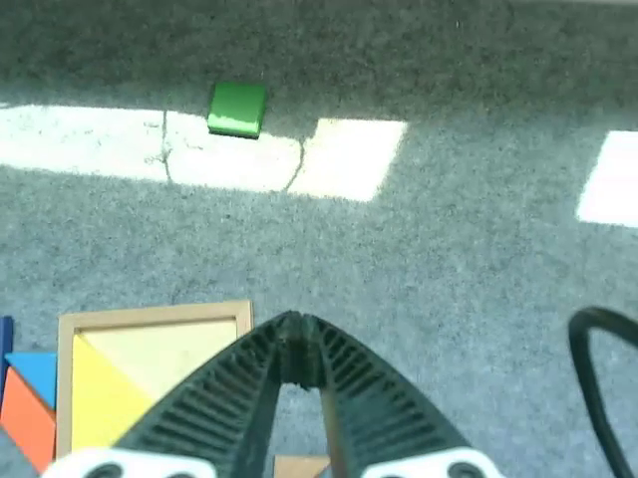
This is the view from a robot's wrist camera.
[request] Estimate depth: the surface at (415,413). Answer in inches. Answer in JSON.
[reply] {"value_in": 3.5}
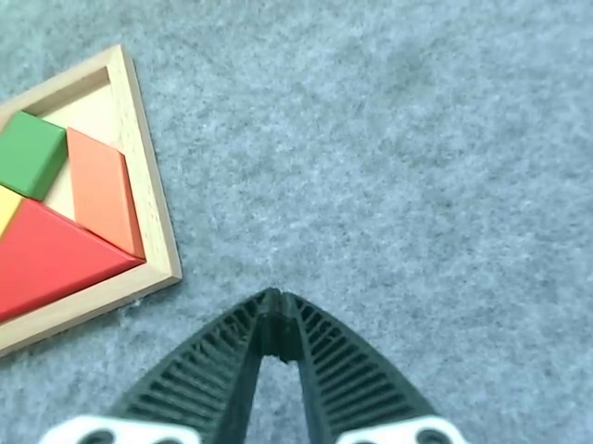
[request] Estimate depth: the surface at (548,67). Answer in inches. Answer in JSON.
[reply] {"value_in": 6.0}
